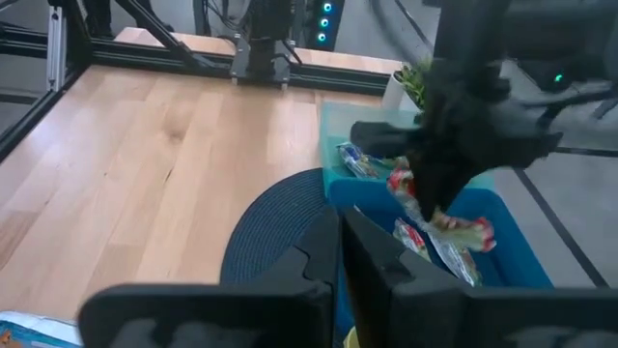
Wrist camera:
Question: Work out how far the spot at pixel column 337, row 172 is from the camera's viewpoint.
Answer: Approximately 53.7 cm.

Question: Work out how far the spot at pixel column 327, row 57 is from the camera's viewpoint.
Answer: Approximately 83.7 cm.

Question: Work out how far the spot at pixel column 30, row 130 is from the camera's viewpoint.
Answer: Approximately 51.1 cm.

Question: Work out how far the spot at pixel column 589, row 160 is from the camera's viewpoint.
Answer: Approximately 245.3 cm.

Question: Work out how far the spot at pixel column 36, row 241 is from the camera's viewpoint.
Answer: Approximately 37.8 cm.

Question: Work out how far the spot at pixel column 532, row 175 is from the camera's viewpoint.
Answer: Approximately 219.4 cm.

